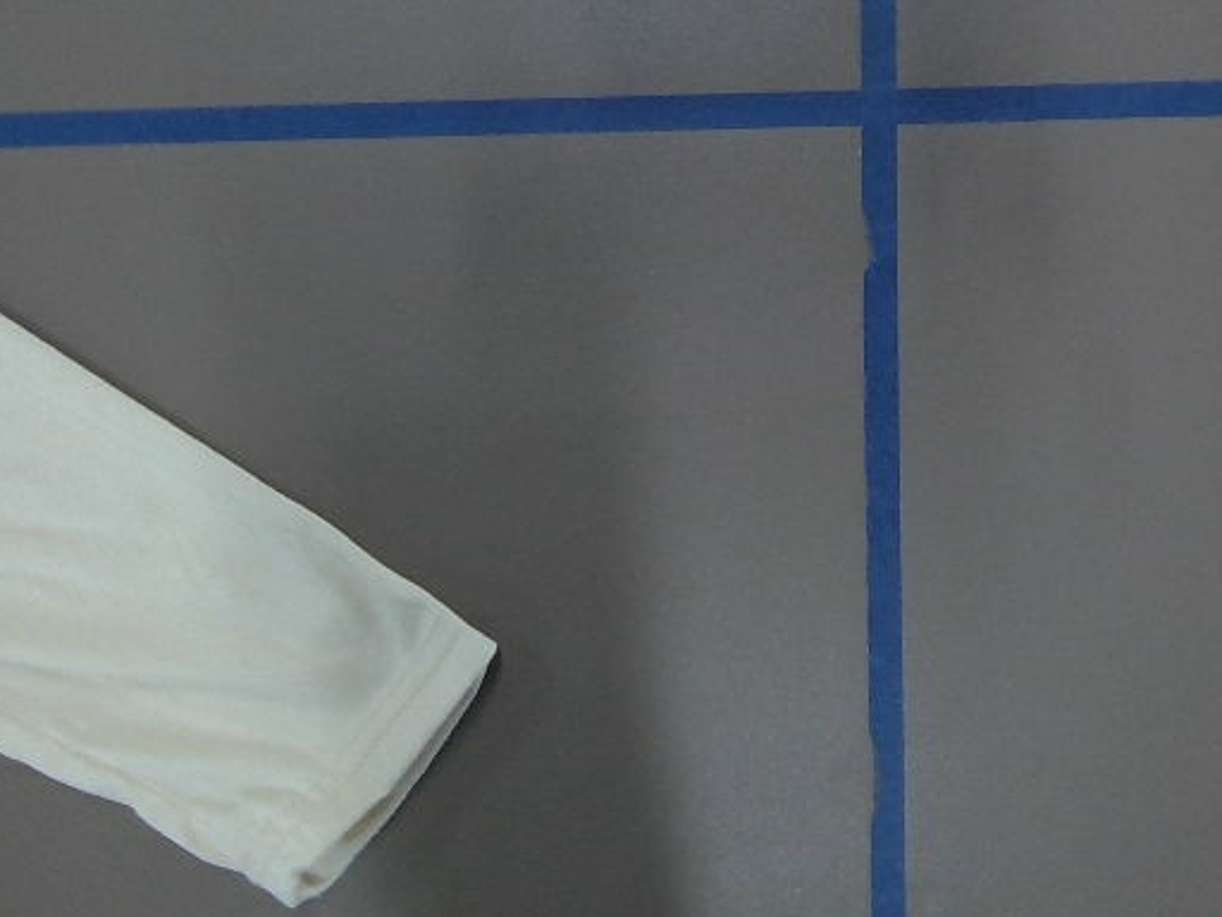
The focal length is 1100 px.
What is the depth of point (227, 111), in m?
0.319
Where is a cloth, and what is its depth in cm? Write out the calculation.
Position in the image: (173, 641)
Edges: (33, 765), (228, 462)
Size in pixels = √((228 - 33)² + (765 - 462)²) = 360 px
True size ≈ 10.5 cm
Depth = focal length × true size / size in pixels = 1100 × 10.5 / 360 = 32.1 cm
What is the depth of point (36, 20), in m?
0.320
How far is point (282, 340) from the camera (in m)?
0.322
